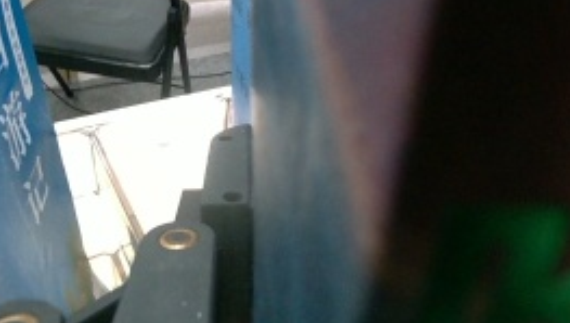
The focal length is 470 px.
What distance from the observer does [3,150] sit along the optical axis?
155 millimetres

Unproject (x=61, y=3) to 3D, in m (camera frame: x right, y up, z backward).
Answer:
(-0.566, 0.401, -1.126)

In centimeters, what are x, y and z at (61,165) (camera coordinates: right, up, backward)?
(-11.2, -0.2, -22.8)

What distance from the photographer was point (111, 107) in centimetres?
148.1

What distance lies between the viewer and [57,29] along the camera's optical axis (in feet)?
3.366

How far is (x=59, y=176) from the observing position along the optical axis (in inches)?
8.83

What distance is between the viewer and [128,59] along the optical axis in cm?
99.3

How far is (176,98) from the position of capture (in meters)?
0.494

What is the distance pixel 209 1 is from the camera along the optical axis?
5.502 ft

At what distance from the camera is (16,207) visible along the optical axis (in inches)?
6.42

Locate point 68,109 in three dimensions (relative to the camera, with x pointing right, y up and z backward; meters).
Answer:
(-0.691, 0.165, -1.437)

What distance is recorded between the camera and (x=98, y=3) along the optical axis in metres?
1.144
